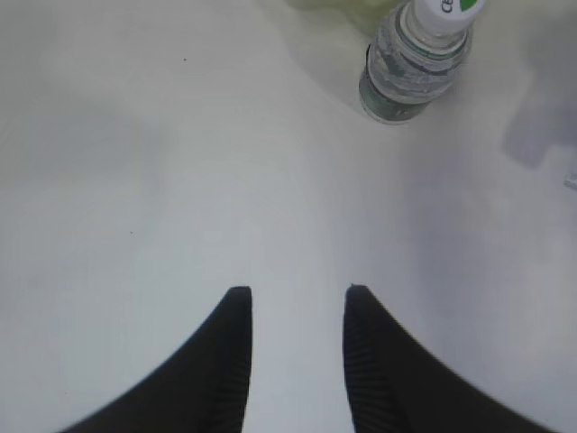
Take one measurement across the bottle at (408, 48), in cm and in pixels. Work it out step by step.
Physical size ≈ 5.5 cm
Opposite edges: (377, 32), (456, 73)
Size in pixels = √((456 - 377)² + (73 - 32)²) = 89 px
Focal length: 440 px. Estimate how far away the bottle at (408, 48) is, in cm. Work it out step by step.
Distance from the camera = focal length × physical size / size in pixels = 440 × 5.5 / 89 = 27.2 cm
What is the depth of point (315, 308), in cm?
38.8
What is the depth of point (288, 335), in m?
0.389
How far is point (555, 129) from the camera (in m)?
0.375
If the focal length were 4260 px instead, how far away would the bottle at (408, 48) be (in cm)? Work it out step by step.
Distance from the camera = focal length × physical size / size in pixels = 4260 × 5.5 / 89 = 263.3 cm
